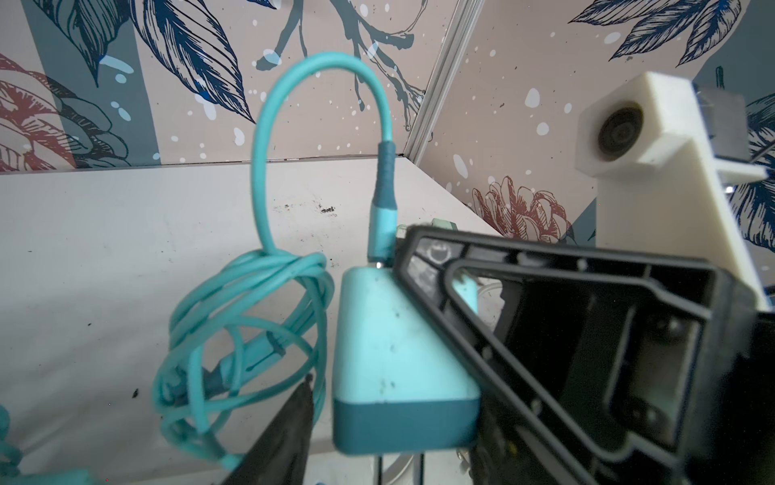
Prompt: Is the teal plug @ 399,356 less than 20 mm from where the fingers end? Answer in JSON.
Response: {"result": false}

